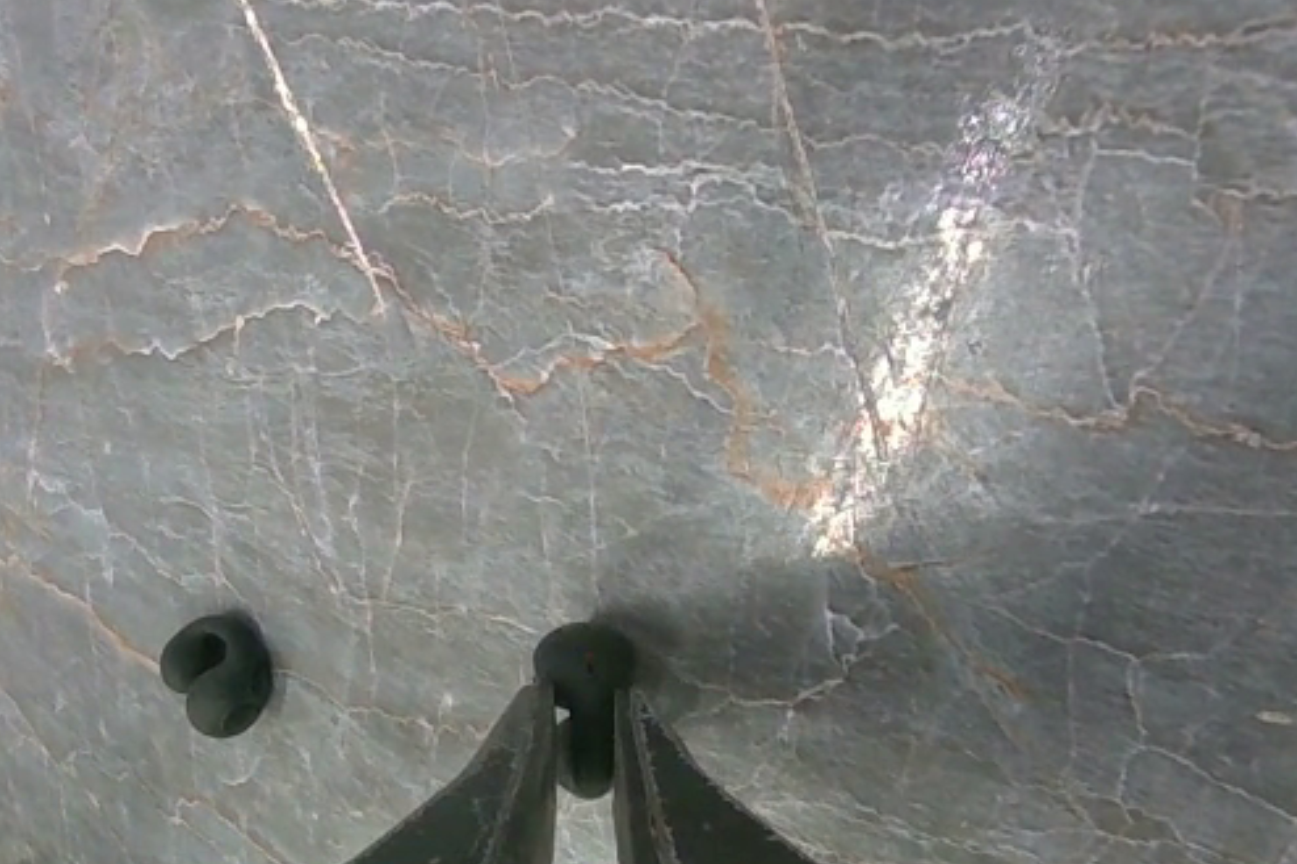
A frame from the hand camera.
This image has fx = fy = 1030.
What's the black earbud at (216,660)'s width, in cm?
roughly 1.9 centimeters
